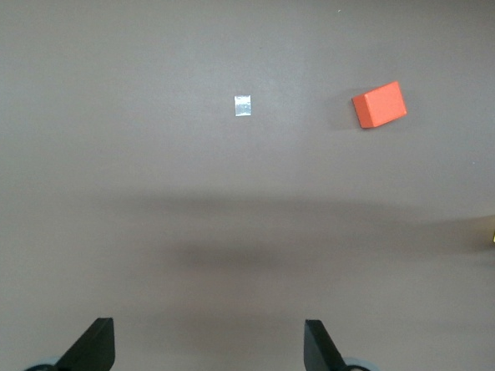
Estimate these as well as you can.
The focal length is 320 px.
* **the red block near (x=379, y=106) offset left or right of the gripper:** right: 0.22 m
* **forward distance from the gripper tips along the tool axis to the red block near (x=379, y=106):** 0.30 m
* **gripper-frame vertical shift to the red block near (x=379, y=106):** up: 0.17 m
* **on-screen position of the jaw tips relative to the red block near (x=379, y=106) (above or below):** below
